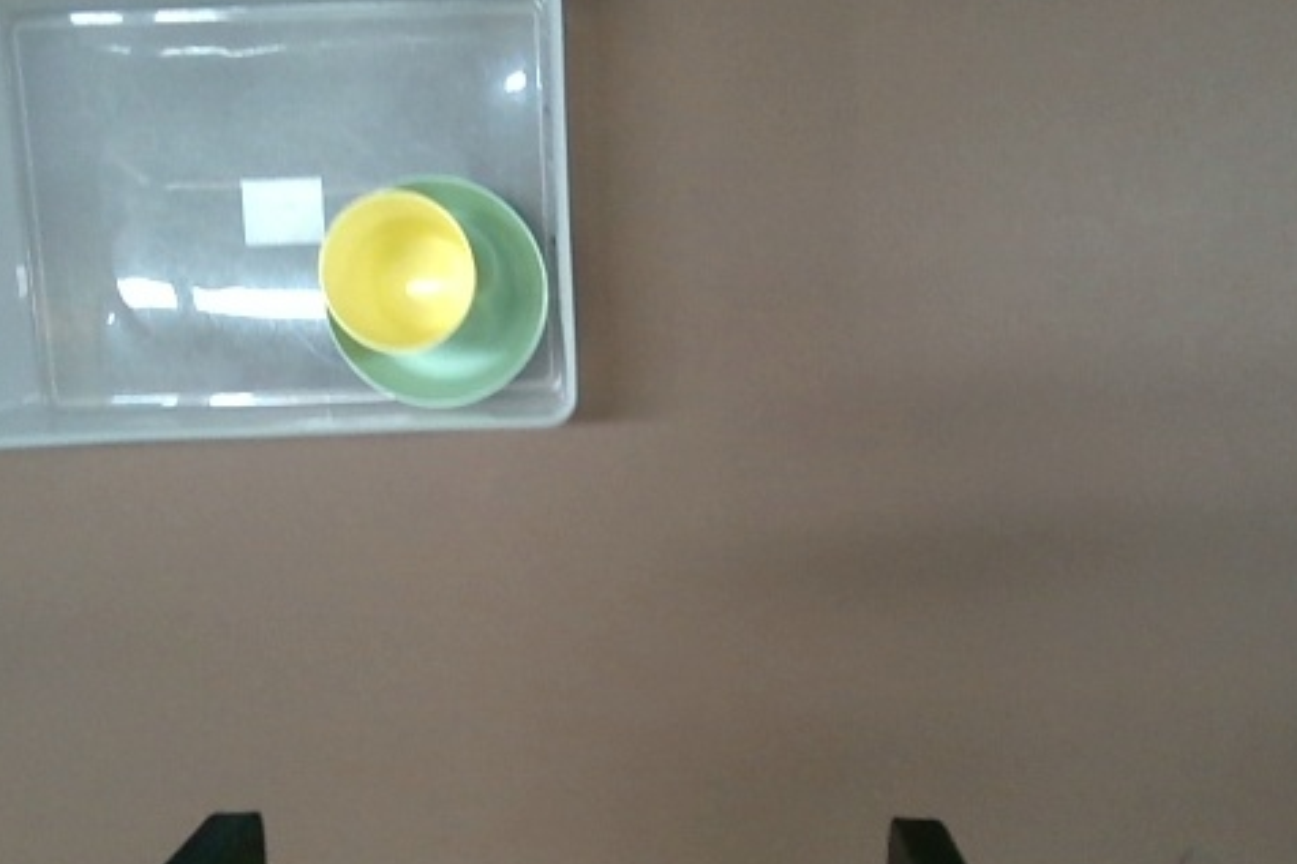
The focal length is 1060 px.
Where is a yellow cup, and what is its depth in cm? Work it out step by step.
Position in the image: (396, 254)
Opposite edges: (397, 189), (397, 352)
Size in the image = 352 - 189 = 163 px
Actual size ≈ 7.6 cm
Distance from the camera = focal length · actual size / size in the image = 1060 · 7.6 / 163 = 49.4 cm
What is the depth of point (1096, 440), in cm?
62.2
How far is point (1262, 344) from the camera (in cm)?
61.7
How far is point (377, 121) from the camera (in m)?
0.586
